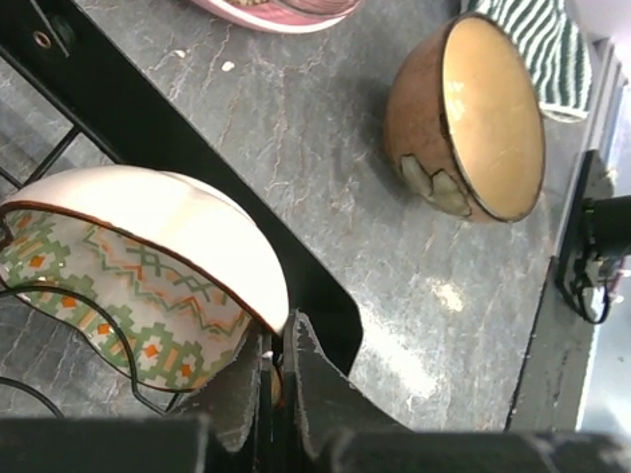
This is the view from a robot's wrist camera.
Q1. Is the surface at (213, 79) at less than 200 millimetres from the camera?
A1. No

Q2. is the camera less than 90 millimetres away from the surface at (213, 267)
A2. No

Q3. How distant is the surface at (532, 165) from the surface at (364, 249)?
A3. Approximately 138 millimetres

